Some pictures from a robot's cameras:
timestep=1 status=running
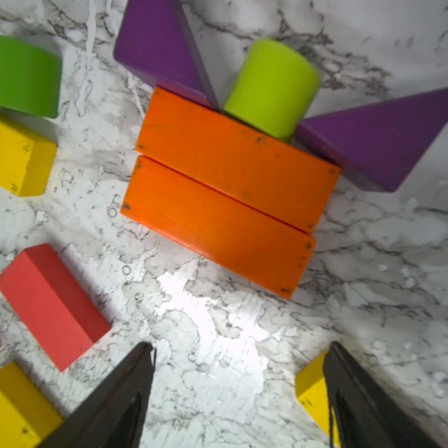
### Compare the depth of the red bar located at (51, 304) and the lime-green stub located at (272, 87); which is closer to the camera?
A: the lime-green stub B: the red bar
A

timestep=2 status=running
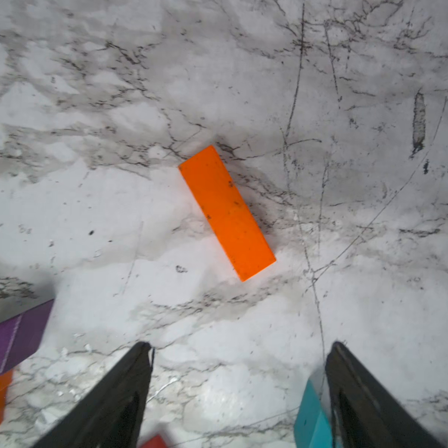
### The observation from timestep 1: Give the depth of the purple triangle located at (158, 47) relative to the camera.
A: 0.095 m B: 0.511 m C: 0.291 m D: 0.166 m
A

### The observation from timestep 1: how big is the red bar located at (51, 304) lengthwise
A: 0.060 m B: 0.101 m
A

